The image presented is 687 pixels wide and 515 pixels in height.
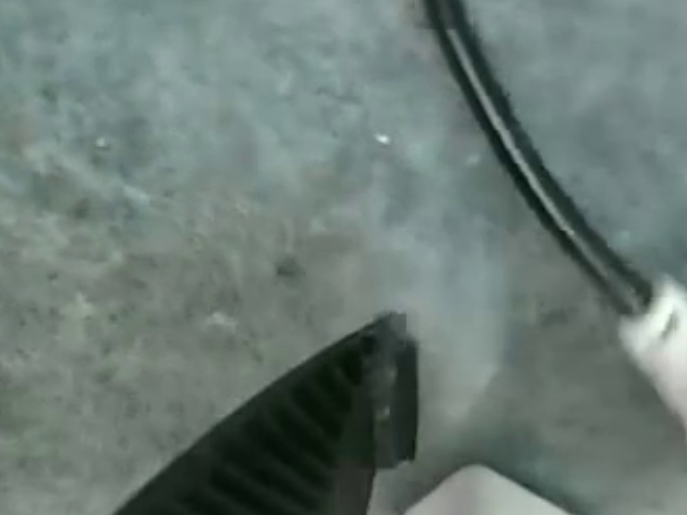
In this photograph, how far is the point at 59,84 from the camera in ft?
0.416

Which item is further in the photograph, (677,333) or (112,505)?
(112,505)

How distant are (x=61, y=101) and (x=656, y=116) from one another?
0.075 metres

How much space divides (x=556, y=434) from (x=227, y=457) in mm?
51

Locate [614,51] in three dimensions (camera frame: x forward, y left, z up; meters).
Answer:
(0.103, -0.031, 0.023)

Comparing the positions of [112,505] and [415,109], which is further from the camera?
[112,505]

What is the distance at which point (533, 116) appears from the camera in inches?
4.33

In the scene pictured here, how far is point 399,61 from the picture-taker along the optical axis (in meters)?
0.112

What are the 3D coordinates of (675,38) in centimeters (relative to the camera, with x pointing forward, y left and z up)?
(10.0, -3.7, 2.4)

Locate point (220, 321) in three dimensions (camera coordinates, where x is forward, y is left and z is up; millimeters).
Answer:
(139, 17, -9)

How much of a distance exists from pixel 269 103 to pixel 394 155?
0.055 ft

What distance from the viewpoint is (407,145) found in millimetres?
117

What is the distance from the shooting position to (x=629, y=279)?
11.6cm

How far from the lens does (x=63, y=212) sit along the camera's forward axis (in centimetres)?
13.7

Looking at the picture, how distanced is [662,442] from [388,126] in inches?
2.30

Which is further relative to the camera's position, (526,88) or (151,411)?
(151,411)

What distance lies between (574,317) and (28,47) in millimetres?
78

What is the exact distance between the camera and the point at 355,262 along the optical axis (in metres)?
0.128

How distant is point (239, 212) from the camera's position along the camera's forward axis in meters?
0.129

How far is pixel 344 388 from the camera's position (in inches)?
4.60

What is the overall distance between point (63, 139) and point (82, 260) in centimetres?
1.9
